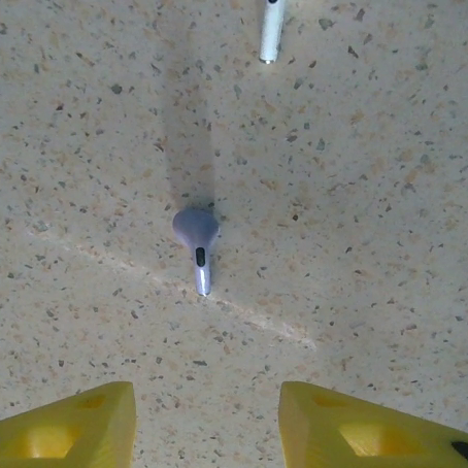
Which direction, left or right as seen by the camera, moves the pale purple earbud at pixel x=197, y=242 horizontally farther from the white earbud at pixel x=271, y=31?

left

Suppose the pale purple earbud at pixel x=197, y=242 leans over sideways onto the white earbud at pixel x=271, y=31. Which side of the pale purple earbud at pixel x=197, y=242 should be propped, left or right, camera's view?

right

